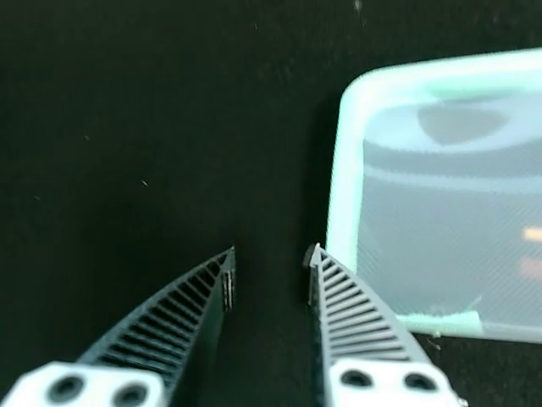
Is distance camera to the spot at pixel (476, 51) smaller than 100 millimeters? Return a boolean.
false

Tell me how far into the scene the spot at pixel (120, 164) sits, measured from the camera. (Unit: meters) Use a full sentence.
Relative to the camera, the spot at pixel (120, 164) sits at a depth of 0.226 meters.

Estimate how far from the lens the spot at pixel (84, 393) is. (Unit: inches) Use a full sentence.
The estimated depth of the spot at pixel (84, 393) from the camera is 2.7 inches.

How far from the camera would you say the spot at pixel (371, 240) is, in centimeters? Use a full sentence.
Looking through the camera, the spot at pixel (371, 240) is about 17.7 centimeters away.

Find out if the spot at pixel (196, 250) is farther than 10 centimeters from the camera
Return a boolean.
true

